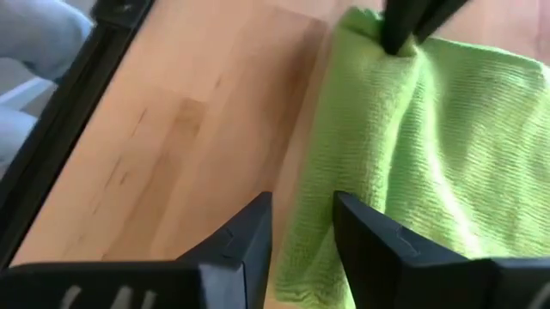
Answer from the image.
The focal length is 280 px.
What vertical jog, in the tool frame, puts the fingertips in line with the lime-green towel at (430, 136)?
1.8 centimetres up.
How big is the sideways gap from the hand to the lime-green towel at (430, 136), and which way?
6.2 centimetres right.
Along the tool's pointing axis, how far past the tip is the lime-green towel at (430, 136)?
3.0 centimetres.
